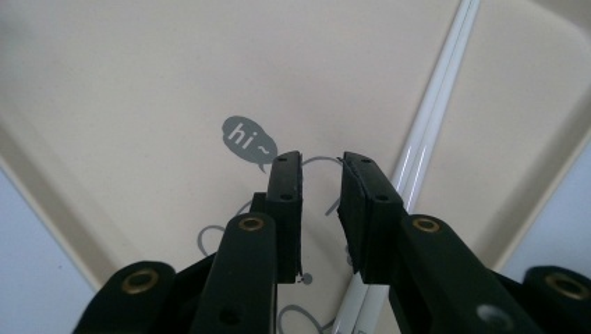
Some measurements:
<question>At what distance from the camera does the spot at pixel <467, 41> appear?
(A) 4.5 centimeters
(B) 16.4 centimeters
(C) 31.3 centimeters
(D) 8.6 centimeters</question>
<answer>B</answer>
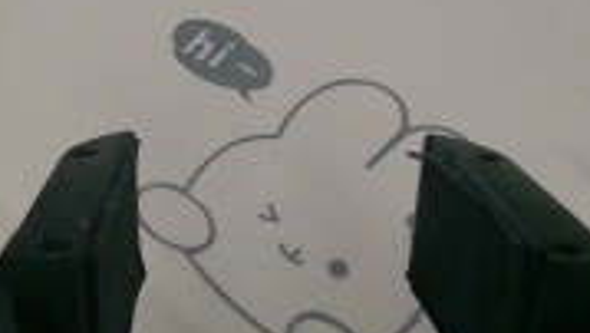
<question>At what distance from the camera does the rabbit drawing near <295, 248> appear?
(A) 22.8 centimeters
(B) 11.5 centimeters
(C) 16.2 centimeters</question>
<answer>C</answer>
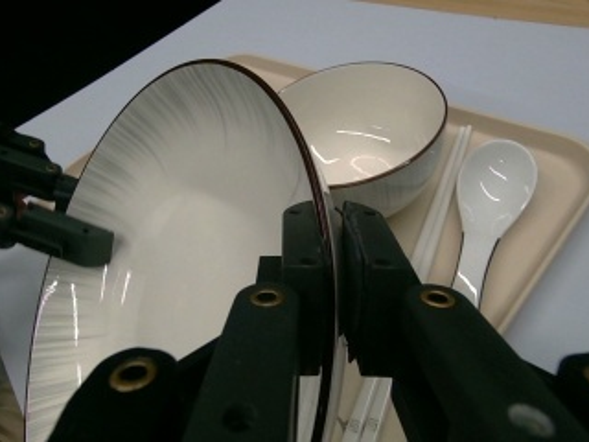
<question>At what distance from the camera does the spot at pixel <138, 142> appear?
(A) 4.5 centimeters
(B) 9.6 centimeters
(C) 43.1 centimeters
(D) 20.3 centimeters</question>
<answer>D</answer>
